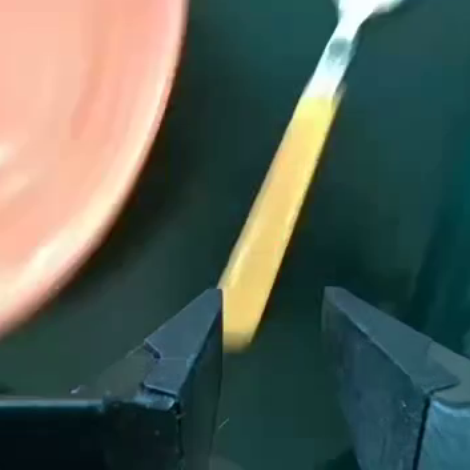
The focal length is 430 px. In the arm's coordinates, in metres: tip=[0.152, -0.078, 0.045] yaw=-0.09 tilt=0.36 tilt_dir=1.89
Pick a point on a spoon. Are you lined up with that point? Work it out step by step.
Spoon: at (253, 264)
Going straight down, the gripper lands at: (286, 276)
Error right in the image: about -0.011 m
Error up in the image: about 0.005 m
Image right, in the arm's axes = (cos(yaw), sin(yaw)) = (cos(-0.09), sin(-0.09)) = (0.996, -0.090)
Image up, in the arm's axes = (-sin(yaw), cos(yaw)) = (0.090, 0.996)
Move = error right * image right + error up * image up = -0.011 * (0.996, -0.090) + 0.005 * (0.090, 0.996) = (-0.011, 0.006) m
Target = tip + move = (0.152, -0.078) + (-0.011, 0.006) = (0.141, -0.072) m
Distance to move = sqrt((-0.011)^2 + 0.006^2) = 0.013 m
Lined up (within 0.02 m)? 0.013 < 0.02, so yes
